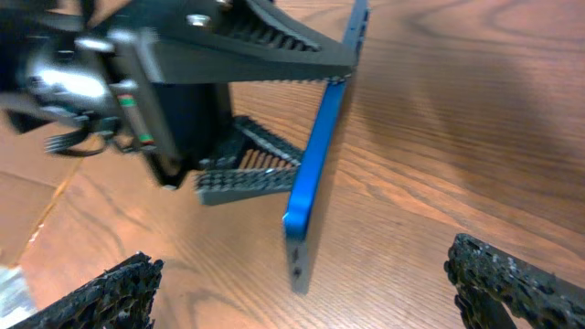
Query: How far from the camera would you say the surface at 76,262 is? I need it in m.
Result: 0.586 m
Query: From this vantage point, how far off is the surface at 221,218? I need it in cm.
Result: 43.0 cm
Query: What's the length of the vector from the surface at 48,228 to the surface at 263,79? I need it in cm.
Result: 85.3 cm
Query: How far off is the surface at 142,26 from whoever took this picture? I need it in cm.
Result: 9.4 cm
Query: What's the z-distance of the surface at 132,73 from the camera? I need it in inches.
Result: 4.1 in
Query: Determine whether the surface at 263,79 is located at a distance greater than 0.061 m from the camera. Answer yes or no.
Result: Yes
